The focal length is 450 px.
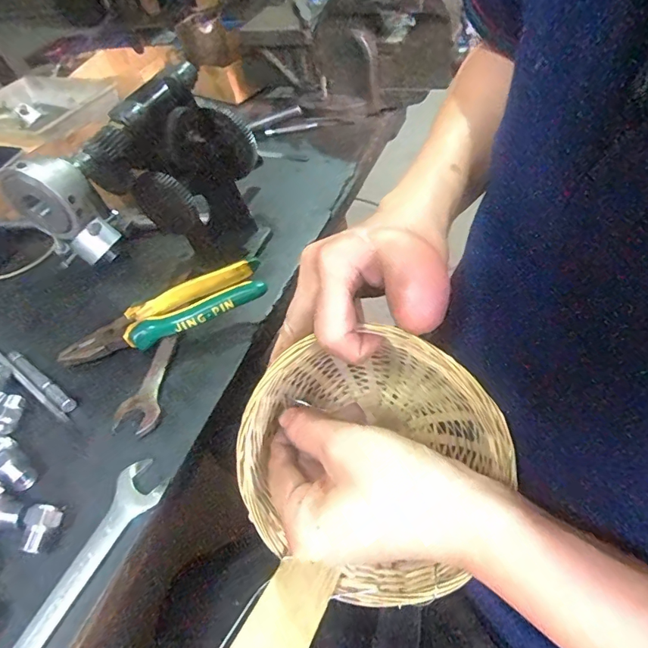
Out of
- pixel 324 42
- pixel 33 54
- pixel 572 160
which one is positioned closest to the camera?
pixel 572 160

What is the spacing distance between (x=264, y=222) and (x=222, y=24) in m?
0.47

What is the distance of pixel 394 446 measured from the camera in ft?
0.67

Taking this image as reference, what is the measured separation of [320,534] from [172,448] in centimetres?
18.0

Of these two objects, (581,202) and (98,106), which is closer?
(581,202)

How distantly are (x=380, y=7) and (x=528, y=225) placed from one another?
17.55 inches

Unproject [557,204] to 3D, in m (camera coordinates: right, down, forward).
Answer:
(0.140, -0.072, 0.270)

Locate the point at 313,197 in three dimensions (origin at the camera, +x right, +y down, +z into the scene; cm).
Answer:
(-1.2, -15.3, 54.6)

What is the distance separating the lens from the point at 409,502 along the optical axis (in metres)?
0.19

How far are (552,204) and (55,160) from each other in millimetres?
311

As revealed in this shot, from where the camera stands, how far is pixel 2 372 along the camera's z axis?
0.40 metres

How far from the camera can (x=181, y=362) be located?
38.6 cm

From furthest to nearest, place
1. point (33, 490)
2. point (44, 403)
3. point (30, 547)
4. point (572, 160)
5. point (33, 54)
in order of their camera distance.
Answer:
point (33, 54)
point (44, 403)
point (33, 490)
point (30, 547)
point (572, 160)

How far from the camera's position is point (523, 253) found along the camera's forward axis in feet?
0.92

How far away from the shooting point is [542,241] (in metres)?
0.28

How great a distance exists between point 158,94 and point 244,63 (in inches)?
15.57

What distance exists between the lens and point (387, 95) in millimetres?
642

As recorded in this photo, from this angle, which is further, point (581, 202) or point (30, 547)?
point (30, 547)

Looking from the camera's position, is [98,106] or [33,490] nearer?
[33,490]

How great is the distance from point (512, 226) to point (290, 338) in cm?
15.6

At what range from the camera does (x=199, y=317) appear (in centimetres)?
39.4

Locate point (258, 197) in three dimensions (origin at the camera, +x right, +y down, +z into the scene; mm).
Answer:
(-80, -155, 553)

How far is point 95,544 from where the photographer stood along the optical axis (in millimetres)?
300
